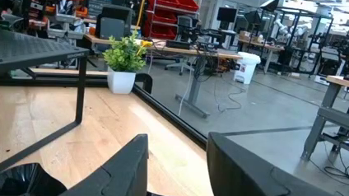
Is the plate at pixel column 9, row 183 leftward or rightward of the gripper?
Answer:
left
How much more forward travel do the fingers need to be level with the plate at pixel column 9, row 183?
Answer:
approx. 15 centimeters
